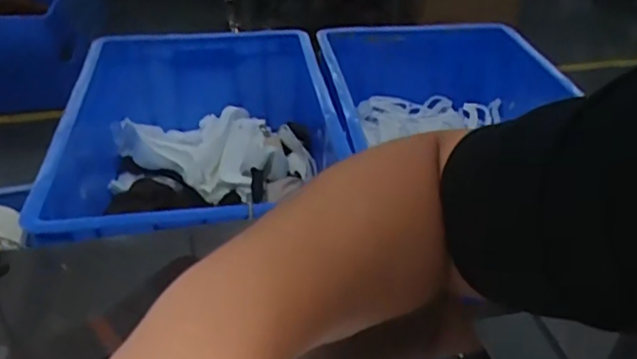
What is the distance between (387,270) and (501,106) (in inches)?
30.38

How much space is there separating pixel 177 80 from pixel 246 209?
496 mm

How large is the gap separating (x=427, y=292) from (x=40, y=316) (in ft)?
0.86

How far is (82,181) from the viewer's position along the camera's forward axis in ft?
2.62

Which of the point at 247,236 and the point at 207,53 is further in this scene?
the point at 207,53

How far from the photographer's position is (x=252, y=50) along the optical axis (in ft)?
3.22

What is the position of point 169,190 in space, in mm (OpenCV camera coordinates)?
(-222, 16, 871)

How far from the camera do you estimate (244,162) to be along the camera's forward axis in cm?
90.9

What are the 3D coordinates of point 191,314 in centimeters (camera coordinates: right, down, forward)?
(-5.4, 5.8, 24.8)

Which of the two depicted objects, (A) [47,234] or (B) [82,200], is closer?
(A) [47,234]

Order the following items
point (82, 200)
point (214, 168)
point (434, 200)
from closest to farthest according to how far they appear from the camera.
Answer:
point (434, 200) < point (82, 200) < point (214, 168)

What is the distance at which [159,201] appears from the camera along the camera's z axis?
0.84 metres

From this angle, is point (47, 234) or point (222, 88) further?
point (222, 88)

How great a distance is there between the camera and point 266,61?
0.97m

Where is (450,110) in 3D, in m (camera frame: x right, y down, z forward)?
(0.252, -0.131, 1.108)

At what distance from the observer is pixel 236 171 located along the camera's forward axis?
91.3 cm

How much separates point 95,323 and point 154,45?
681mm

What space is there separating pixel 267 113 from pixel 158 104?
0.669 ft

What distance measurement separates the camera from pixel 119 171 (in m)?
0.97

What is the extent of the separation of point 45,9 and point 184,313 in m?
2.26

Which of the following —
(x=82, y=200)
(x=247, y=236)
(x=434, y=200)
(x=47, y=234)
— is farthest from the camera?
(x=82, y=200)

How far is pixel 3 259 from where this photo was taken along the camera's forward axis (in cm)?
46.0

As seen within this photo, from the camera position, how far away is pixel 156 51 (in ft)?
3.24
